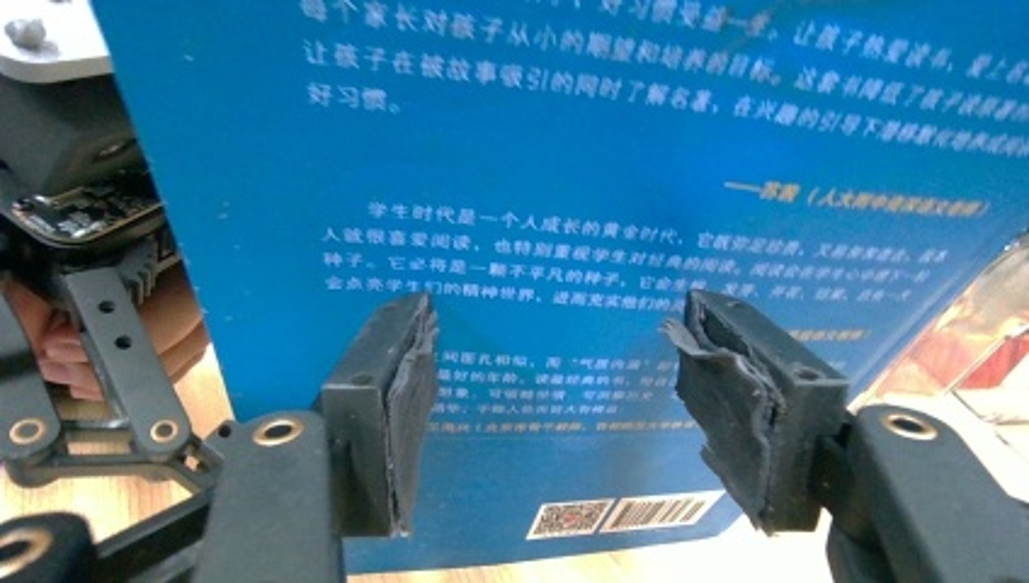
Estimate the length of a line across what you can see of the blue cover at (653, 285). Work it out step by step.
Real size ≈ 16.5 cm
Endpoints: (197, 285), (964, 285)
Size in pixels = 964 − 197 = 767 px
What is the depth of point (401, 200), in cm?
9.2
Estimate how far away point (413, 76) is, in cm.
7.8
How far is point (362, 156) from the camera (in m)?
0.086
